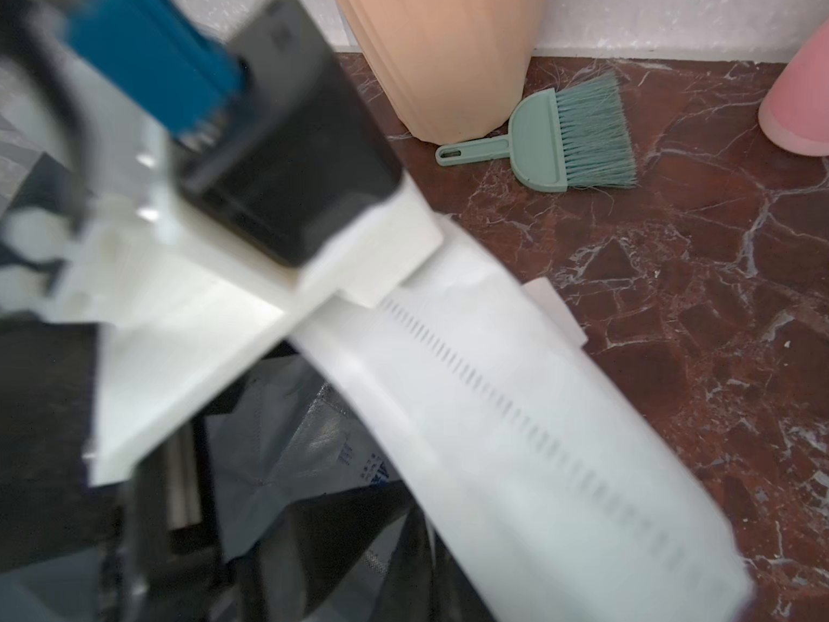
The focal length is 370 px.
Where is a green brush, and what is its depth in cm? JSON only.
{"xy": [564, 145], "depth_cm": 37.5}
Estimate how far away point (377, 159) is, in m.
0.065
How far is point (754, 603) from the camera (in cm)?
23.9
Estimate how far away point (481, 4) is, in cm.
26.9
